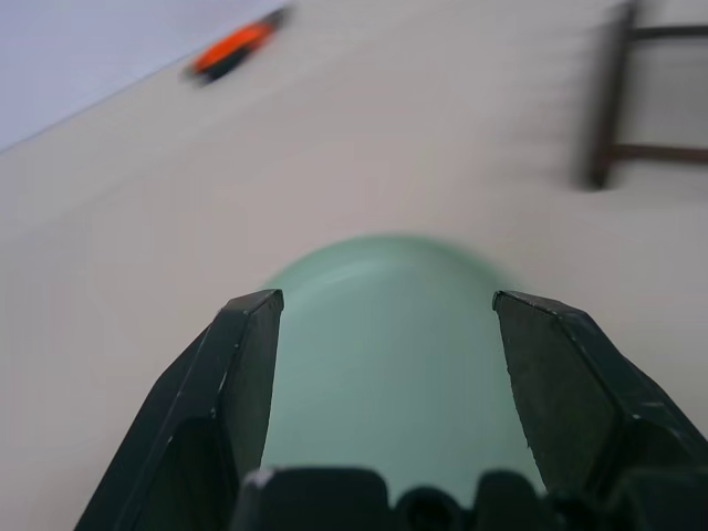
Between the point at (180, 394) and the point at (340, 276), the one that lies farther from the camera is the point at (340, 276).
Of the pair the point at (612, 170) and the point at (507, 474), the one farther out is the point at (612, 170).
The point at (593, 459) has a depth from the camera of 6.5 cm.
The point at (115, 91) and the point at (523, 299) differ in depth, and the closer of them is the point at (523, 299).
